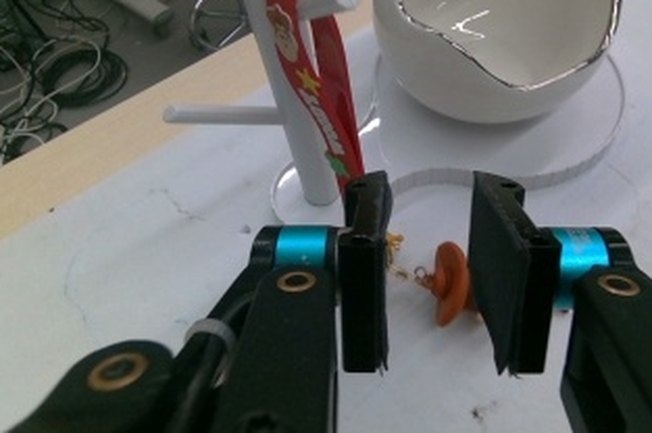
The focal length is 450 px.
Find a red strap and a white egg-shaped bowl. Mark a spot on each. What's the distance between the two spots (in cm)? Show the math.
Red strap: pixel (321, 90), depth ≈ 15.2 cm
White egg-shaped bowl: pixel (496, 9), depth ≈ 29.3 cm
Gap in the image plane ≈ 12.6 cm
Depth gap = 29.3 − 15.2 = 14.1 cm
Total distance = √(gap in the image plane² + depth gap²) = √(12.6² + 14.1²) = 18.9 cm
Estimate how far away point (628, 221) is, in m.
0.26
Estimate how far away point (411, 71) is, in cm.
24.4
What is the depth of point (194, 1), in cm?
144.6
